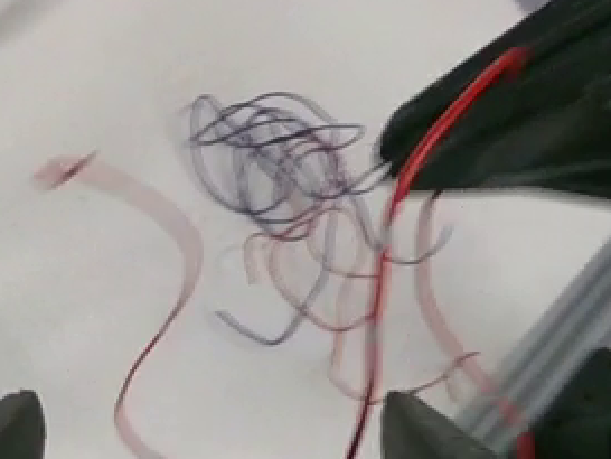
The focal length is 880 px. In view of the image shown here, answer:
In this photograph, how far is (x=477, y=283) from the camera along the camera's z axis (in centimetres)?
64.5

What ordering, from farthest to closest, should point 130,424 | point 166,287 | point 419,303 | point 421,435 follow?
point 419,303 > point 166,287 > point 130,424 > point 421,435

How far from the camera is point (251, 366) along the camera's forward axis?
52.6 cm

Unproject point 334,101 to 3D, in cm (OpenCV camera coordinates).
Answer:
(1.8, -8.7, 62.1)

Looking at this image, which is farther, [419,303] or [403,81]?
[403,81]

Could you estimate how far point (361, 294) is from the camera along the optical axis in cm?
58.5

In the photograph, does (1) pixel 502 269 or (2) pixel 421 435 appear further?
(1) pixel 502 269

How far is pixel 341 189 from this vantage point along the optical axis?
1.974 ft

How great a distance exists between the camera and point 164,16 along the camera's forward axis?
1.859ft

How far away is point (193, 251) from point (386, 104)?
0.199m

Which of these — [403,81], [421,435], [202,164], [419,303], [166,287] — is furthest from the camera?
[403,81]

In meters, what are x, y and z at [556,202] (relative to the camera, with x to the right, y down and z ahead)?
(0.195, -0.020, 0.716)

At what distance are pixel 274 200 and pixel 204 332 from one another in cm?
10.4

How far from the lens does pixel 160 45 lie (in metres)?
0.558

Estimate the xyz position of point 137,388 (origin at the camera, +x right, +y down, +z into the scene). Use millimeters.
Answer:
(-95, 89, 483)

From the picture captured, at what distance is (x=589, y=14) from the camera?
16.2cm

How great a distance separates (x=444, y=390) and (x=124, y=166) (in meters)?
0.262

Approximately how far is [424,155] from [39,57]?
39.5 centimetres

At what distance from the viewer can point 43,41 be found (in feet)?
1.691

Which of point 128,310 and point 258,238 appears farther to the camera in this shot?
point 258,238

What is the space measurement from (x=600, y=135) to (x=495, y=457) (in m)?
0.073

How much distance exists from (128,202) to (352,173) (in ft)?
0.550

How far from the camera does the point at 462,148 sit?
6.58 inches
